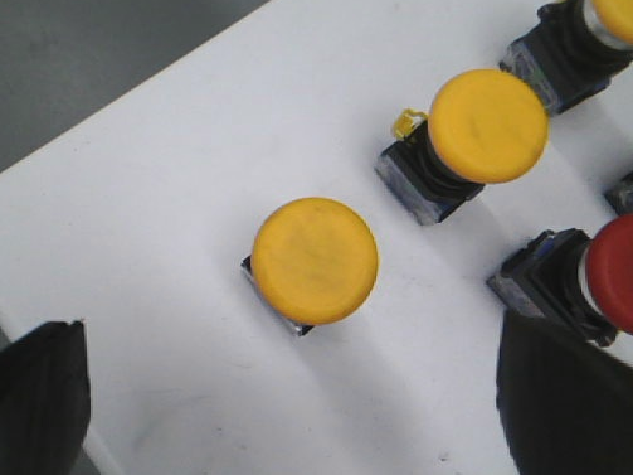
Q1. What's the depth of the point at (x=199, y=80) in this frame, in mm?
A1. about 265mm

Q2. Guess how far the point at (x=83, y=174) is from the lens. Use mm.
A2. about 252mm

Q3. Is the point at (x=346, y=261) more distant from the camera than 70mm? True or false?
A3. true

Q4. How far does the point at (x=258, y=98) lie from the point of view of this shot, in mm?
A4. about 267mm

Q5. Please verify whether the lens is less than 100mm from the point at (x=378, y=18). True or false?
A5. false

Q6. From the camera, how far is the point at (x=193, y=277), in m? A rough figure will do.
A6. about 0.25m

